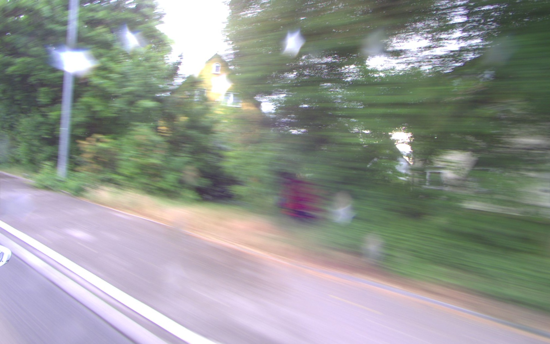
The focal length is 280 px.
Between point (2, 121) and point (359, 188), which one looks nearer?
point (359, 188)

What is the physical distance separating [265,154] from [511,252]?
218 inches

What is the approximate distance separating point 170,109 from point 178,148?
1.98m

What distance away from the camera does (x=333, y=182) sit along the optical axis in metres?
5.50

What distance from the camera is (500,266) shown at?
3.50m

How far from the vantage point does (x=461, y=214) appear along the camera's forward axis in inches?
152

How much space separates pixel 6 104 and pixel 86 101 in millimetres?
4847

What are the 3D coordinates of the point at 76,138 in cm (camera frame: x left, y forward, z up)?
(739, 1046, 149)

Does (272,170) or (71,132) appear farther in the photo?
(71,132)

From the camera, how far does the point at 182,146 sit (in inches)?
472

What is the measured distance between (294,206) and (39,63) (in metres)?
10.3

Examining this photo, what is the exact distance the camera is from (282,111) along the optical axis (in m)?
4.42

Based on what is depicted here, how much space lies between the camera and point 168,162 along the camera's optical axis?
10.6 meters

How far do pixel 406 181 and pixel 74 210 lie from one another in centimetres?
723

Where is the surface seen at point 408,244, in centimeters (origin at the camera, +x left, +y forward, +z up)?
(-190, 406, -89)

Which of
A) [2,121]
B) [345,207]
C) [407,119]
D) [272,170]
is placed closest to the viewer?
[407,119]

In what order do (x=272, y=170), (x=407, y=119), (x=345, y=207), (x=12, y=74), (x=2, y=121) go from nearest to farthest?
(x=407, y=119) < (x=345, y=207) < (x=272, y=170) < (x=12, y=74) < (x=2, y=121)

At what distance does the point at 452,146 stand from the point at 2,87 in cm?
1463

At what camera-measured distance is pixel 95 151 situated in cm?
864

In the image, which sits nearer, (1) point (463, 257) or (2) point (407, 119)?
(2) point (407, 119)

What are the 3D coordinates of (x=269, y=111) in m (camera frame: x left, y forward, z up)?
(0.10, 4.54, 1.05)

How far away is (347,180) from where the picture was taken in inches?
197

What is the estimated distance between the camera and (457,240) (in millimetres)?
4356
